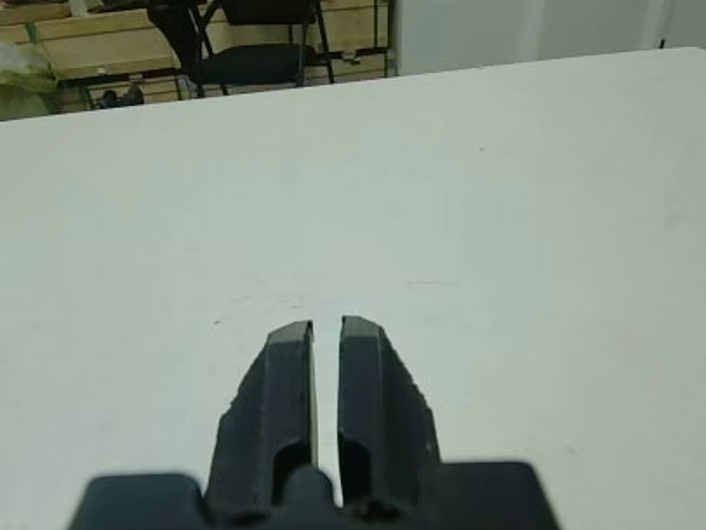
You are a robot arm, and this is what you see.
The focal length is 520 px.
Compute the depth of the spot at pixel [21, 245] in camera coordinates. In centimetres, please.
Roughly 30.3 cm.
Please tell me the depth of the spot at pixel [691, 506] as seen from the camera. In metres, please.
Roughly 0.149 m.
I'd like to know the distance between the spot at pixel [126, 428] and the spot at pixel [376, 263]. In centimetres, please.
Roughly 14.3 cm.
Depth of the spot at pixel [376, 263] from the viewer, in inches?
Roughly 10.5 in.
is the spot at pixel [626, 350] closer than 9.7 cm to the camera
No.
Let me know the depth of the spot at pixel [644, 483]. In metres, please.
Roughly 0.156 m.
